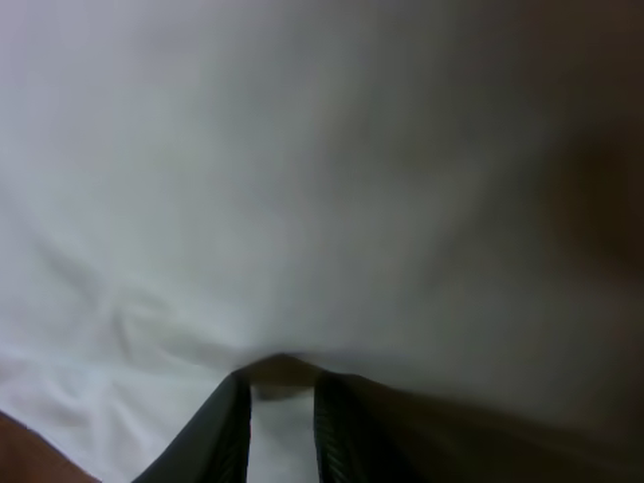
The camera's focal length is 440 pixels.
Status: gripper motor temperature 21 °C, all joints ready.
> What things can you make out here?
Pale cloth, dark gripper tips, a brownish surface
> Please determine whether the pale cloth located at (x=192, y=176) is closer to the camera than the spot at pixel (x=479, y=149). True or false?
False.
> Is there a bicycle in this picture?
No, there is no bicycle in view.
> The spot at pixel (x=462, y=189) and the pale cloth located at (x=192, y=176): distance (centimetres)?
6.6
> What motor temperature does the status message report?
21 °C
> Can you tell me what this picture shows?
It is a dim, blurry close-up of pale, wrinkled fabric-like material, with two dark gripper tips at the bottom edge.
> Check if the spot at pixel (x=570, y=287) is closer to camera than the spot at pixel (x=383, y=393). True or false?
True.
